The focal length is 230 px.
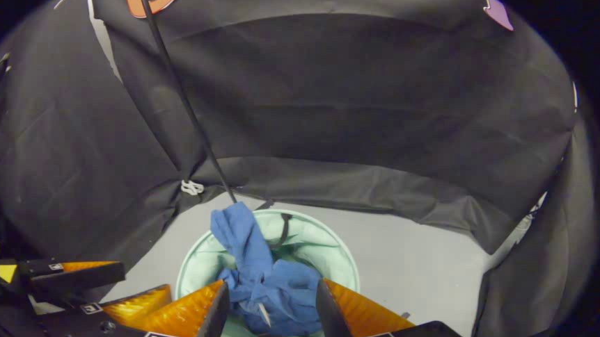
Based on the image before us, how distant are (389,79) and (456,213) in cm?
76.2

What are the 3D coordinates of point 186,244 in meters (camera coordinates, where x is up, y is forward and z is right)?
(-0.465, 1.042, -0.627)

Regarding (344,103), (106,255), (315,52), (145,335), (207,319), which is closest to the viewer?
(145,335)

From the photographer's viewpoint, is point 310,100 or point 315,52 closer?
point 315,52

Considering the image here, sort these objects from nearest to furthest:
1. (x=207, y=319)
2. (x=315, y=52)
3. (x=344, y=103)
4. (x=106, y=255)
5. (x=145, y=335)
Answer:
(x=145, y=335) < (x=207, y=319) < (x=315, y=52) < (x=344, y=103) < (x=106, y=255)

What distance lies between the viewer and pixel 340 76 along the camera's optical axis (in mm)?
592

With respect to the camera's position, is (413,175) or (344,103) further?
(413,175)

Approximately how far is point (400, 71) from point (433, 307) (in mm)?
931

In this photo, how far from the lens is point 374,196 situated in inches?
39.00

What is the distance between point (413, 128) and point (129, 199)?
149.0 cm

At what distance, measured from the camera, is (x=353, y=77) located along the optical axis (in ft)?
1.905

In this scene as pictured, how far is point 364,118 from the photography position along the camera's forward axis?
703 millimetres

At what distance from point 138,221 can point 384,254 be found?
55.89 inches

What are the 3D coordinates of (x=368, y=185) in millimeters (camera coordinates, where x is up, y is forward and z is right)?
(-83, 982, 315)

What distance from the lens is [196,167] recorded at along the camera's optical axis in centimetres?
136.3

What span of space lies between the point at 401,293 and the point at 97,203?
1.568 metres

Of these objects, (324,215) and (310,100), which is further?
(324,215)

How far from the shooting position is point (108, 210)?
0.892 metres

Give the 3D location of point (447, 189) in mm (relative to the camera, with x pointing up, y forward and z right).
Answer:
(-76, 831, 661)

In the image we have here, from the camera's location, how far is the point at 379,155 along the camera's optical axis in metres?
0.830

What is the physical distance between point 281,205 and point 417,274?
79.4 centimetres

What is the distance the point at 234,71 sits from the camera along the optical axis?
670 mm

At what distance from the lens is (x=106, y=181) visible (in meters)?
0.867
